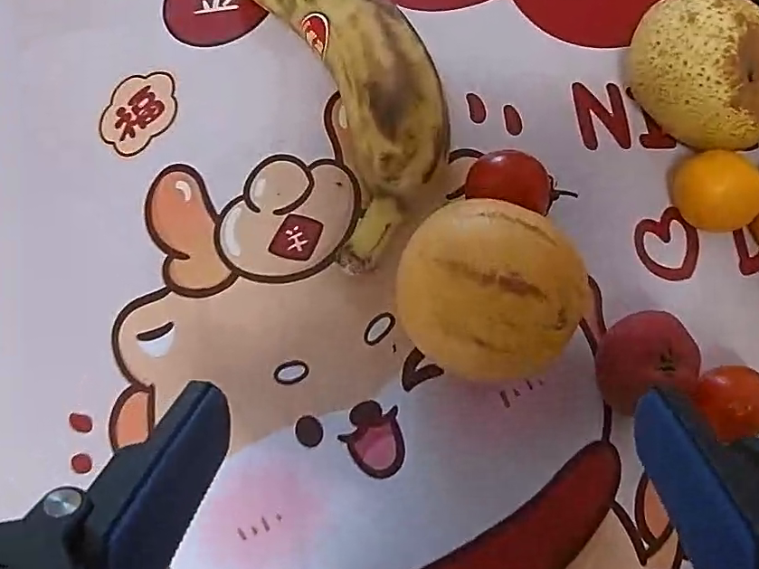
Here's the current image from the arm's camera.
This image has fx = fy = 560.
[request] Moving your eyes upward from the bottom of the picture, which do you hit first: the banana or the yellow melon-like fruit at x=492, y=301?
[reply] the yellow melon-like fruit
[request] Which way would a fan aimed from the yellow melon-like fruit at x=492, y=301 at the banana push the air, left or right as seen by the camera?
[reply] left
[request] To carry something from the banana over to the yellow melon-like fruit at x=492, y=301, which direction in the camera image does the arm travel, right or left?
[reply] right
